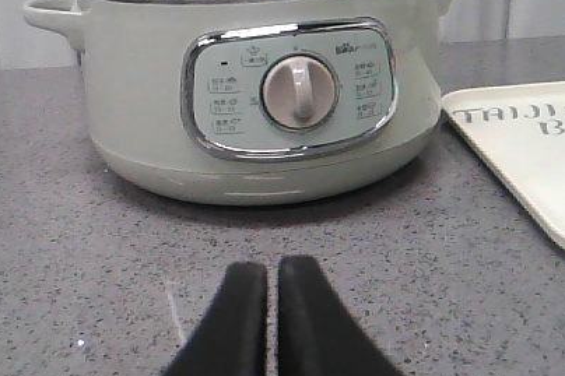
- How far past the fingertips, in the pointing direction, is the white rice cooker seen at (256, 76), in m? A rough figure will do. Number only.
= 0.25
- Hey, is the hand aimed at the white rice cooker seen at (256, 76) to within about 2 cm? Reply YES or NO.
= NO
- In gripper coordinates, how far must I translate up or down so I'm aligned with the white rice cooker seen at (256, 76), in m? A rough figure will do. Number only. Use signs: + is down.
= 0.04
